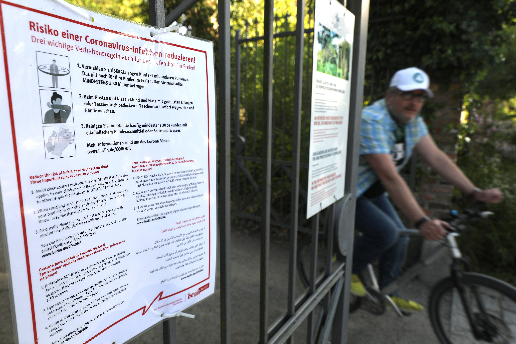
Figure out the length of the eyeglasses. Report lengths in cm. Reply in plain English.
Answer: In the real world, the longest dimension of the eyeglasses is about 16 cm.
